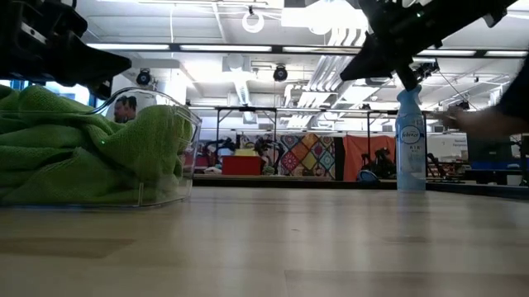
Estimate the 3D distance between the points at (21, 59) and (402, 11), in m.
0.504
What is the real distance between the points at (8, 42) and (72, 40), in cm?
8.0
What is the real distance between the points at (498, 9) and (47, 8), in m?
0.594
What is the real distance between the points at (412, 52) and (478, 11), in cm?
8.7
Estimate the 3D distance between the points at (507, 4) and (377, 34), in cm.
16.2
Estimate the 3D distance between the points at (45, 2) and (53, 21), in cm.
3.0
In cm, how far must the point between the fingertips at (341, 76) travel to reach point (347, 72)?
1.6
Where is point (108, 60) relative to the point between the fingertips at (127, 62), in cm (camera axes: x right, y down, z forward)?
-2.1, 0.1, -1.0
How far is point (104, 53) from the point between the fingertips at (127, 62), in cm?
3.0
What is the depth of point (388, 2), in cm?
41.1
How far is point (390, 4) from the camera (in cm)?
41.3
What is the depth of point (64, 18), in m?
0.377
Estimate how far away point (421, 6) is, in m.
0.389
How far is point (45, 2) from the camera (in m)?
0.366
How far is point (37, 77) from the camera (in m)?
0.371
